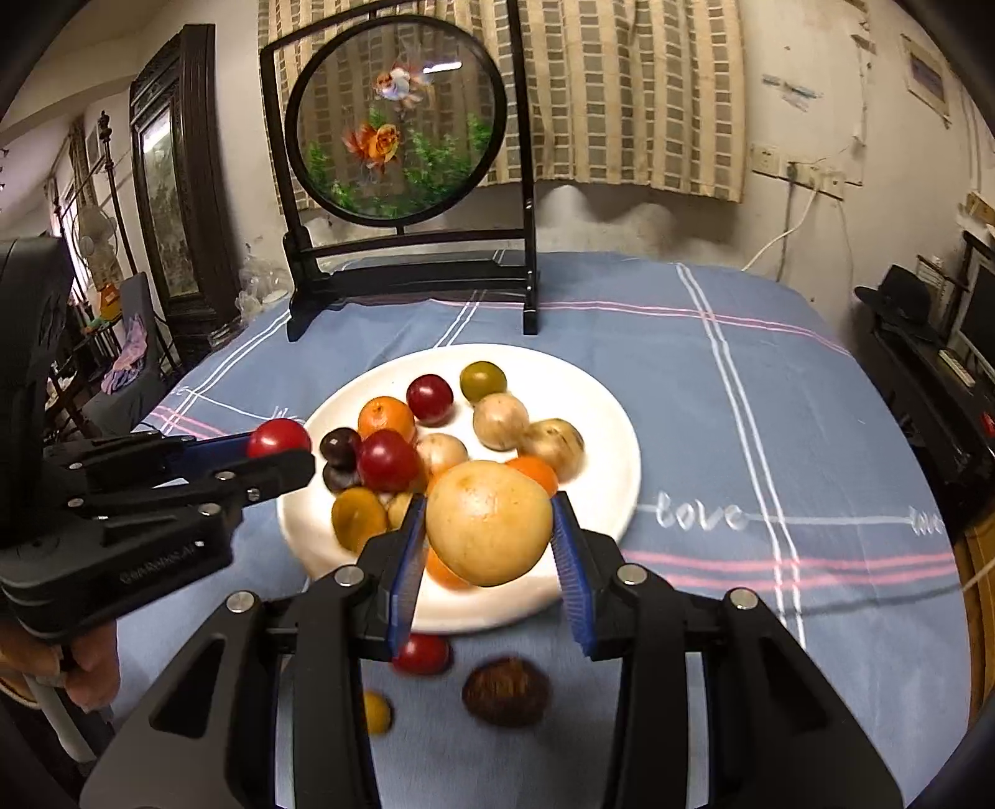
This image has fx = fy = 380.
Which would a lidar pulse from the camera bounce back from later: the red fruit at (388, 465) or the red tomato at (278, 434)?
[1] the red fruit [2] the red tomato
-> [1] the red fruit
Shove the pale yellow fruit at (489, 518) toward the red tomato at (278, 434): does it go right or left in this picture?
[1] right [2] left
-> [2] left
